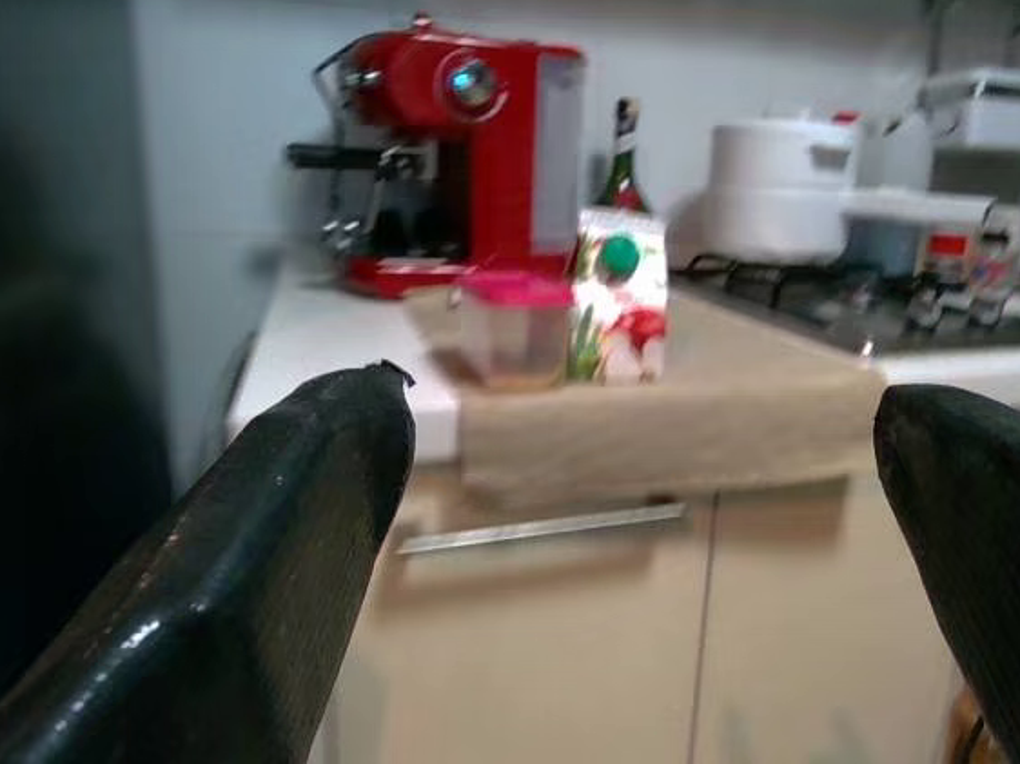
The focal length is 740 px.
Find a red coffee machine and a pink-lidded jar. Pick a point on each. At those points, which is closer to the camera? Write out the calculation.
Red coffee machine: pixel (461, 124), depth ≈ 76.3 cm
Pink-lidded jar: pixel (514, 311), depth ≈ 46.4 cm
Comparison: 46.4 < 76.3
Answer: pink-lidded jar
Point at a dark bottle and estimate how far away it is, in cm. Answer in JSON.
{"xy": [619, 193], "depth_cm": 95.3}
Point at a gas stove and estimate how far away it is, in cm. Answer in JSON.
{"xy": [844, 305], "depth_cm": 80.9}
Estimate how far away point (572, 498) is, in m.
0.498
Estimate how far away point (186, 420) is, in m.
0.908
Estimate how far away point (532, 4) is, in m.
0.950
